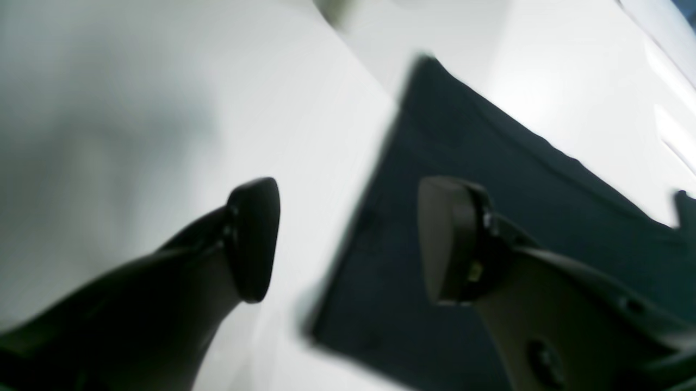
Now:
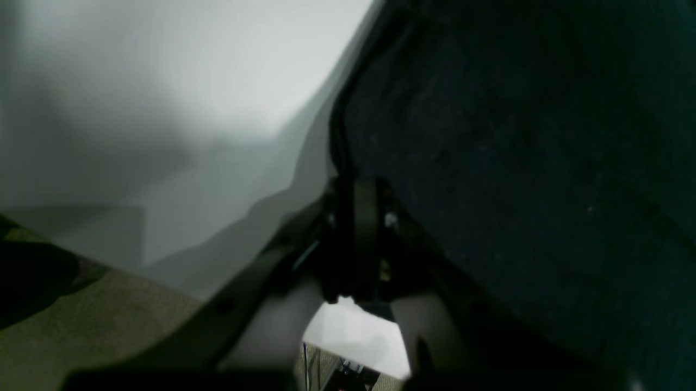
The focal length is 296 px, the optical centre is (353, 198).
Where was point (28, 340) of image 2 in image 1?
out of view
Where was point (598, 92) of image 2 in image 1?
[399, 340]
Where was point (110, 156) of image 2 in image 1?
out of view
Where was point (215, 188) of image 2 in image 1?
out of view
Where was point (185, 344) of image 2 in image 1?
on the gripper
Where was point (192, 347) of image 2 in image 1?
on the gripper
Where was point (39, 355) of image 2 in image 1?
out of view
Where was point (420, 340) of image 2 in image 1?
on the gripper
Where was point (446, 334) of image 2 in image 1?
on the gripper
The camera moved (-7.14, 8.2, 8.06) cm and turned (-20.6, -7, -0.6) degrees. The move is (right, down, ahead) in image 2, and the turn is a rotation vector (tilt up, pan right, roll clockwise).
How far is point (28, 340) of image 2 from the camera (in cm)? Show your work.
Same point in image 1: out of view, so can't triangulate
Depth: about 65.5 cm
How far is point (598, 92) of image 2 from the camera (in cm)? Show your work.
Same point in image 1: (399, 340)
Lens distortion: small
Without the rotation = (399, 340) rotated by (20.6, 7, 0.6) degrees = (430, 226)
Parallax in x = 430 - 598 = -168 px
Pixels from centre = 430 - 353 = 77 px
Depth = (focal length * move right - pixels from centre * move ahead) / parallax = (296 * (-7.14) - 77 * 8.06) / (-168) = (-2113.44 - 620.62) / (-168) = -2734.06 / (-168) = 16.3 cm
